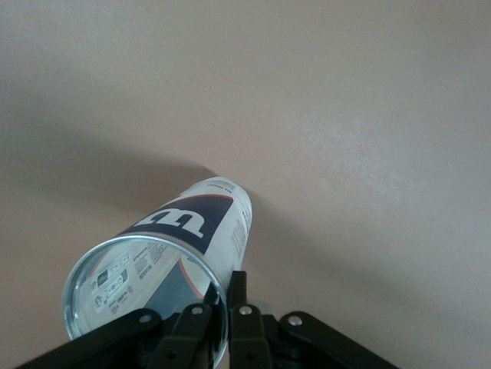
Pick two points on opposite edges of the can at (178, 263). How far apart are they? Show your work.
True size: about 6.8 cm
Endpoints: (92, 249), (231, 272)
Size in the image = sqrt((231 - 92)^2 + (272 - 249)^2) = 141 px
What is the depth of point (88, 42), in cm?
31.4
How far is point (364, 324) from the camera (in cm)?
43.2
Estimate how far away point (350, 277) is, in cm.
41.2
